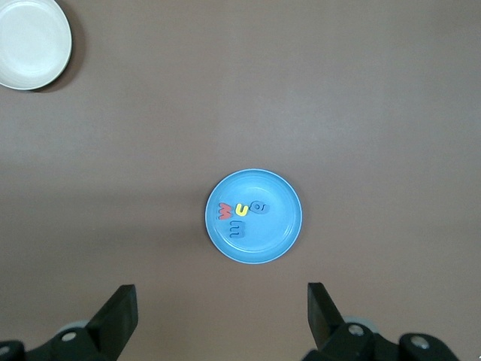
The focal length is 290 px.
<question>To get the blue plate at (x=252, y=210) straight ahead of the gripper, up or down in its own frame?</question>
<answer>Go down.</answer>
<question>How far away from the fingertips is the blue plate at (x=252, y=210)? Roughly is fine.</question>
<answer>I estimate 45cm.</answer>
